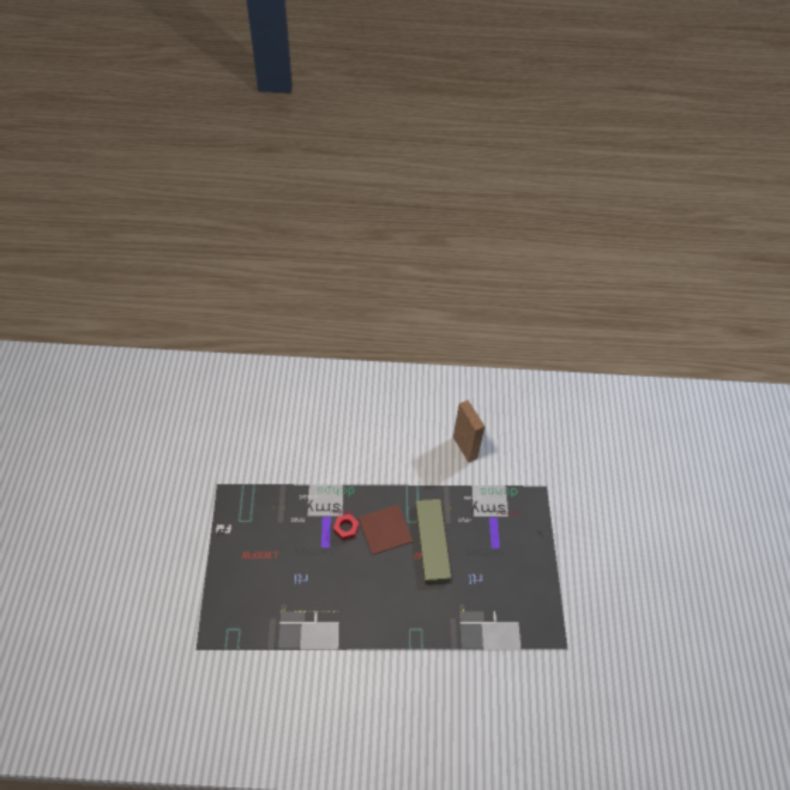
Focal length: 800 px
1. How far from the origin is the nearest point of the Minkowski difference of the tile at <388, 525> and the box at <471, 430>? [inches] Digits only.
4.2
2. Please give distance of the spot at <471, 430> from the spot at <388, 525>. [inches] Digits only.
5.9
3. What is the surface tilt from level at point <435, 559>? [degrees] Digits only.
0
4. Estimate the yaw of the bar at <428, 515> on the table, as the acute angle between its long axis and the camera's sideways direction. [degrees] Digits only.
85
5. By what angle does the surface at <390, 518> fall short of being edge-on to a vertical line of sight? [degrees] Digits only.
90
